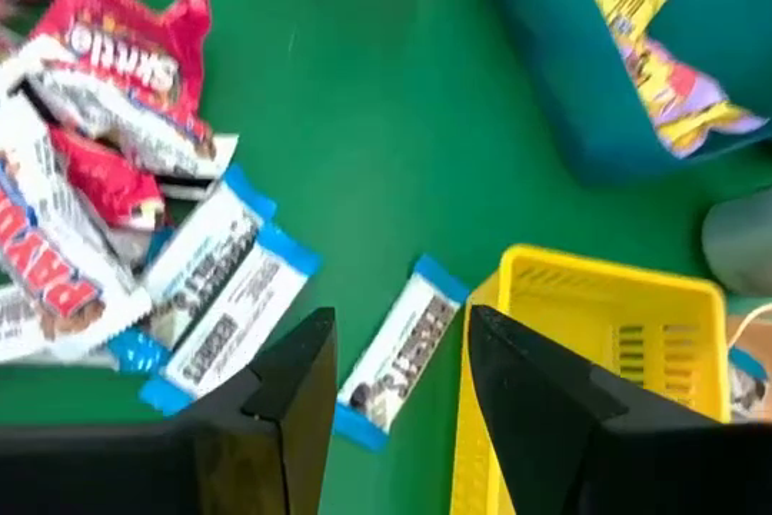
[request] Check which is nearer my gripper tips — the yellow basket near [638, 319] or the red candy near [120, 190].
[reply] the red candy
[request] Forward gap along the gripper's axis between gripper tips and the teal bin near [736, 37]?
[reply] around 202 millimetres
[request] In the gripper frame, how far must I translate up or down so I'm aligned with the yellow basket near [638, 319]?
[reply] 60 millimetres down
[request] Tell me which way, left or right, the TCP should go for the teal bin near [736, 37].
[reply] right
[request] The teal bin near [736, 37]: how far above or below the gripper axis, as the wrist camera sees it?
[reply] 81 millimetres up
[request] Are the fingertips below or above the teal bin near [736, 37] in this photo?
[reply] below
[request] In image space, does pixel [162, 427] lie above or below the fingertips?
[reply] below
